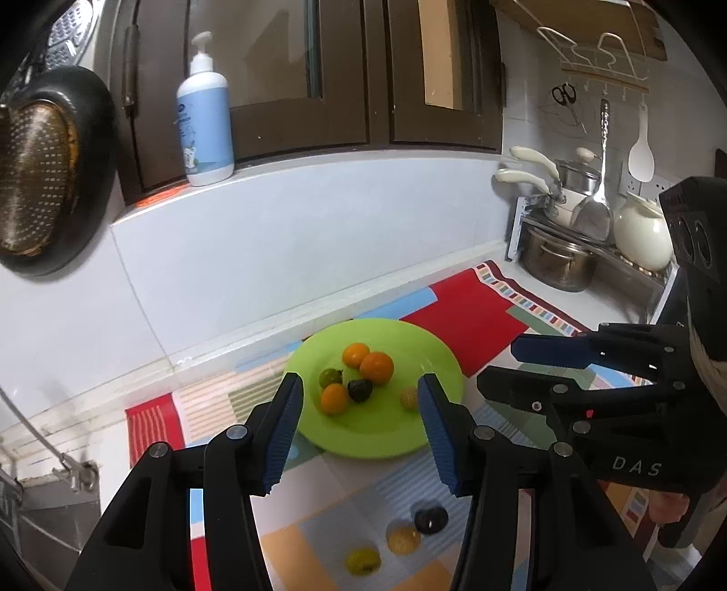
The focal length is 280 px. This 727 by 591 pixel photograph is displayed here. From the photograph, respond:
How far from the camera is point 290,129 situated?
12.28 inches

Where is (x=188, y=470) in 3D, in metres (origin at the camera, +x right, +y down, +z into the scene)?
(-0.051, 0.048, 0.061)

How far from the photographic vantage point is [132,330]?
0.256 meters

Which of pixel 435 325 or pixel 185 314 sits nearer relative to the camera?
pixel 185 314

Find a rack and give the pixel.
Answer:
[612,252]

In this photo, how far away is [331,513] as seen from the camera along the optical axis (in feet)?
0.684

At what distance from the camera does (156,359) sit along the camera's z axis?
29.1cm

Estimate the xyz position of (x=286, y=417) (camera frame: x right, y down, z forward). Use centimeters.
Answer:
(-2.7, 3.9, 9.3)

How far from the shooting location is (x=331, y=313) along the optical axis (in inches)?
15.83

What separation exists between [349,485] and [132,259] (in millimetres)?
326

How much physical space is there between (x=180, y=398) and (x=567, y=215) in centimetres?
74.8

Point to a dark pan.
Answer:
(45,168)

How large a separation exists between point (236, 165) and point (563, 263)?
0.612m

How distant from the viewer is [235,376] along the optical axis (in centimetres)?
33.5

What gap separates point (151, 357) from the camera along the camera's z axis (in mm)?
285

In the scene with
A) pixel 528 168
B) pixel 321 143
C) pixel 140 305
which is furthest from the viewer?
pixel 528 168

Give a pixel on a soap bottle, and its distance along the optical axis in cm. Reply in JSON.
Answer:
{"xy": [205, 113], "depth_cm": 20.1}

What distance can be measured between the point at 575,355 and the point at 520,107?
0.636 metres

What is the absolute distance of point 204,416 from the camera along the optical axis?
29.4 centimetres

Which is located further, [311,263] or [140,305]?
[311,263]

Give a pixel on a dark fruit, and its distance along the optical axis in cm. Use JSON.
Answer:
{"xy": [430, 520], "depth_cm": 18.0}

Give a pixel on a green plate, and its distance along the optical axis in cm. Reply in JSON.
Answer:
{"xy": [390, 436], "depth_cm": 26.6}
